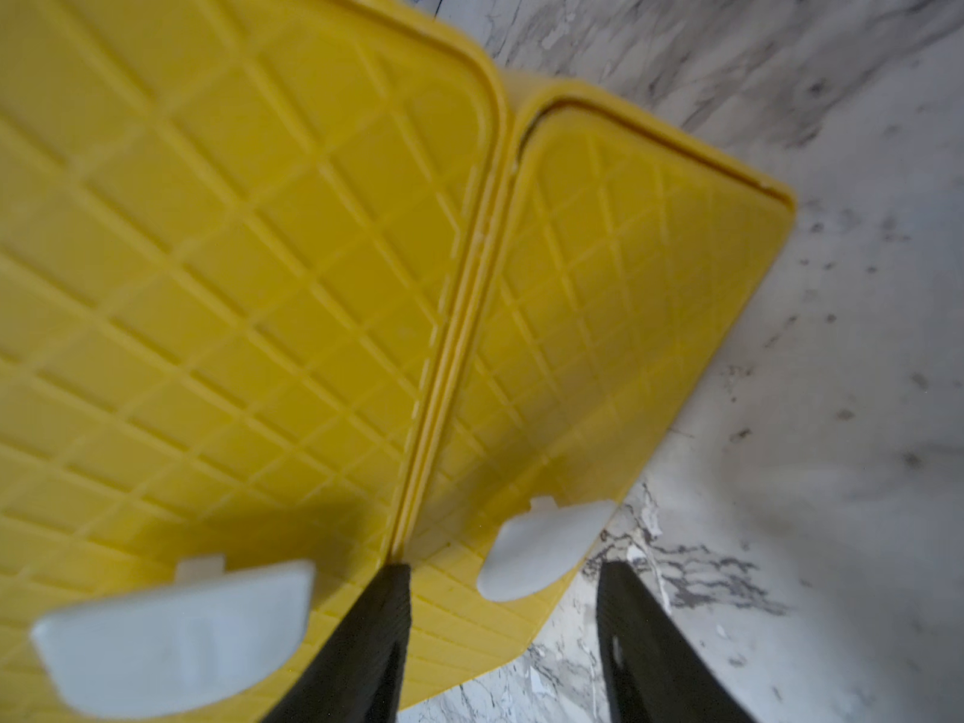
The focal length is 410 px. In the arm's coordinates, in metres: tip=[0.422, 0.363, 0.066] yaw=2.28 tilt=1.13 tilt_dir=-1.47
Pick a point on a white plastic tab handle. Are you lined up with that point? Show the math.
White plastic tab handle: at (158, 651)
Going straight down, the gripper lands at: (495, 590)
Gap right in the image: about 0.000 m
Gap up in the image: about 0.004 m
Image right, in the arm's axes = (cos(yaw), sin(yaw)) = (cos(2.28), sin(2.28)) = (-0.651, 0.759)
Image up, in the arm's axes = (-sin(yaw), cos(yaw)) = (-0.759, -0.651)
Move = gap right * image right + gap up * image up = 0.000 * (-0.651, 0.759) + 0.004 * (-0.759, -0.651) = (-0.003, -0.003) m
Target = tip + move = (0.422, 0.363) + (-0.003, -0.003) = (0.419, 0.360) m
Length of the move = sqrt((-0.003)^2 + (-0.003)^2) = 0.004 m
Lined up (within 0.02 m)? 0.004 < 0.02, so yes
